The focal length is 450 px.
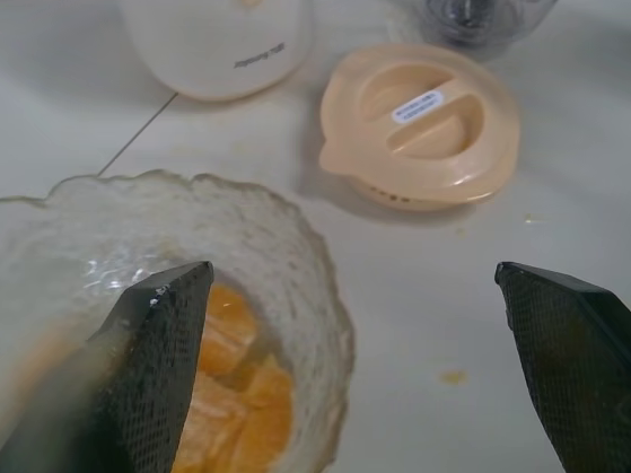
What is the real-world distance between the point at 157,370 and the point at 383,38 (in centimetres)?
33.5

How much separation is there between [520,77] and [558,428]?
1.014 feet

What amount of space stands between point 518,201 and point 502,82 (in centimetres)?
10.1

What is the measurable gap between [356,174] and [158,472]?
8.56 inches

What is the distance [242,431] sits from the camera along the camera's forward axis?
193mm

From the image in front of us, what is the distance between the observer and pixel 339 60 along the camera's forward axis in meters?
0.34

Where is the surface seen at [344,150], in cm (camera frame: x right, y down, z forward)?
(1.8, -5.2, 27.1)

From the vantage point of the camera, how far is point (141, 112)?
31.8 centimetres

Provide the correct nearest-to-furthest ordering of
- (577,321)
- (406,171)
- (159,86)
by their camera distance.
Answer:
(577,321), (406,171), (159,86)

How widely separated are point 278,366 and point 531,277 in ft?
0.47

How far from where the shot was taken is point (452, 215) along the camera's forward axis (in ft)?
0.89

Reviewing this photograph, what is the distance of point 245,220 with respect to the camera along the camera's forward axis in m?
0.21

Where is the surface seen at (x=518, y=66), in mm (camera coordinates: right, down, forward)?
(150, -126, 329)

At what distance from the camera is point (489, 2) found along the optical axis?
330 millimetres

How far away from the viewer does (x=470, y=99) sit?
11.56 inches

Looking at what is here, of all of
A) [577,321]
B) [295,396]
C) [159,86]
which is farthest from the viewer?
[159,86]

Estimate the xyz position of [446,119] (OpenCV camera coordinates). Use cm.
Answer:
(8.4, -7.6, 28.8)

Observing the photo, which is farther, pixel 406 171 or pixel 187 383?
pixel 406 171

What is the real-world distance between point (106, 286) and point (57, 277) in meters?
0.02

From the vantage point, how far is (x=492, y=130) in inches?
11.12

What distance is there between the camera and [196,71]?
0.962ft

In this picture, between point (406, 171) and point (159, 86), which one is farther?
point (159, 86)

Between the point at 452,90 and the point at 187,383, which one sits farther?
the point at 452,90
